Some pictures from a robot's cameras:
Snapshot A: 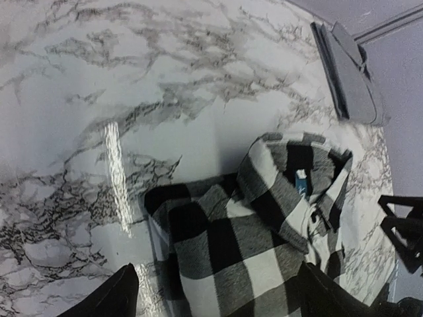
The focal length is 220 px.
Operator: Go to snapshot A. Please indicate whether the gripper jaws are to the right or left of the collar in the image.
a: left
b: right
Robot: a
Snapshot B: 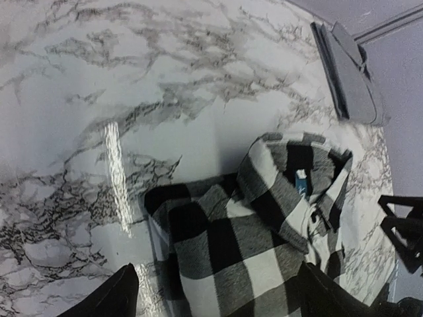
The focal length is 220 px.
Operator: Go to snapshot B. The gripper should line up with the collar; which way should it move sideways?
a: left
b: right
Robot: b
